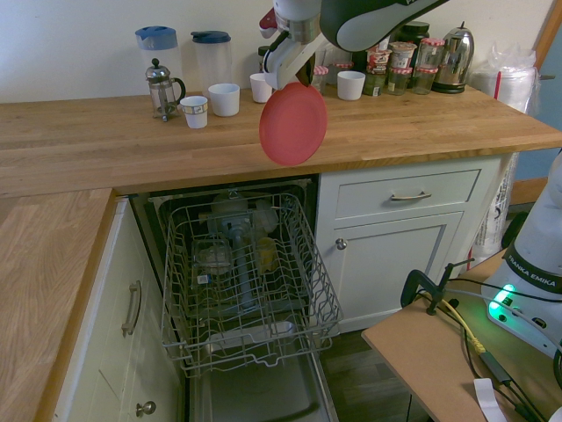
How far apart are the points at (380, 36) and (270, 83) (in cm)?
23.5
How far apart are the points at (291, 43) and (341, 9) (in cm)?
17.0
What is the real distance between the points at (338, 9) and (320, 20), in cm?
3.8
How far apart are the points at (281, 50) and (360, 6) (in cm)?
19.3
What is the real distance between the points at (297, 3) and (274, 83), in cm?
14.4
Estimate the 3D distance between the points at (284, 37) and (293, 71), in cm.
7.9
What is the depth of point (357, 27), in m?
0.459
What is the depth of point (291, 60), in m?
0.635
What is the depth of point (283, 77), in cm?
64.7
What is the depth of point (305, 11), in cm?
54.5
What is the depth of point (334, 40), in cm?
48.8
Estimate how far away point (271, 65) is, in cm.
61.1
